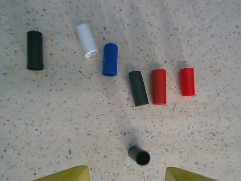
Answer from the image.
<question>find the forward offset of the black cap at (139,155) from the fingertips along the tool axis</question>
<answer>Still 7.8 centimetres.</answer>
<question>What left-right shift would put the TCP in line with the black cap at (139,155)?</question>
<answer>Looks like 1.3 centimetres right.</answer>
